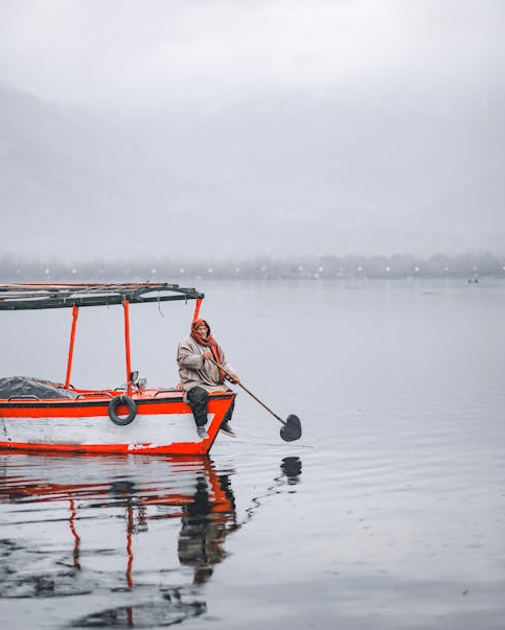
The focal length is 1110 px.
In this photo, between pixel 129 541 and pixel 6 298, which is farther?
pixel 6 298

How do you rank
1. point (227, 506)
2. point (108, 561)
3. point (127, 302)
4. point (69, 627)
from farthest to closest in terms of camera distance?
point (127, 302)
point (227, 506)
point (108, 561)
point (69, 627)

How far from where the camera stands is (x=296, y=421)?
75.3 ft

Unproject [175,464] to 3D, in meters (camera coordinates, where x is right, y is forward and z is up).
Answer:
(-1.46, 20.97, -2.81)

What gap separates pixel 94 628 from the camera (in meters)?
11.6

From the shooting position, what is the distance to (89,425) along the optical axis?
2195 centimetres

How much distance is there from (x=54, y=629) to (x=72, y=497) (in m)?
6.37

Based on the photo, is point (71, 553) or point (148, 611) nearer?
point (148, 611)

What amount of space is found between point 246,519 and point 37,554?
3.43 metres

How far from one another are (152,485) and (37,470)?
279 centimetres

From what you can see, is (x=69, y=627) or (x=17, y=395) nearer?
(x=69, y=627)

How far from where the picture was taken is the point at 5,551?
14387mm

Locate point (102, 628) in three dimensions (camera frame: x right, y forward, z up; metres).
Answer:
(-1.56, 11.61, -3.27)

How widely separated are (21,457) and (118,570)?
9.06 metres

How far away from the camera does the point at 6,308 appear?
23.8 metres

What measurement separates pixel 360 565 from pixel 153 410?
27.4ft

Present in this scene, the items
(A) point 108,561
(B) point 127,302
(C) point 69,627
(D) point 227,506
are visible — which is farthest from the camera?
(B) point 127,302

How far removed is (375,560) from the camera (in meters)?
14.1

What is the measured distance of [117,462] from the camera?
21218 millimetres

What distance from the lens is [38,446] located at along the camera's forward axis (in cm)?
2245

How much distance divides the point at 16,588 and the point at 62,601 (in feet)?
2.45

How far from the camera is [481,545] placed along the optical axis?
49.1 feet

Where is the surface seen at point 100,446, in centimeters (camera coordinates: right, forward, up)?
(-299, 2194, -259)
